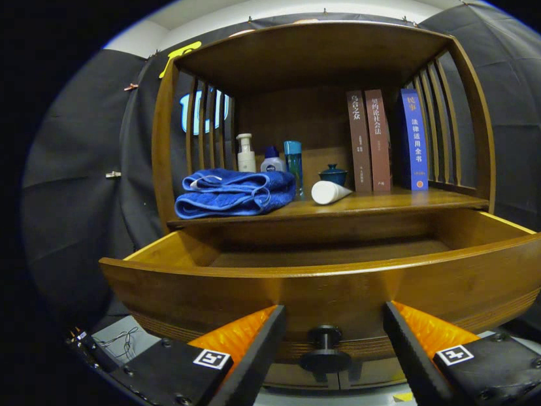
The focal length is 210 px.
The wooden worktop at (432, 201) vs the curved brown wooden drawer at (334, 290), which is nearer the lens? curved brown wooden drawer
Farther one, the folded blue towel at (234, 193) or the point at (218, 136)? point at (218, 136)
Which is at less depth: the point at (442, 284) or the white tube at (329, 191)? point at (442, 284)
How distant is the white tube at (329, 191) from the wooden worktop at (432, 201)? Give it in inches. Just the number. 6.3
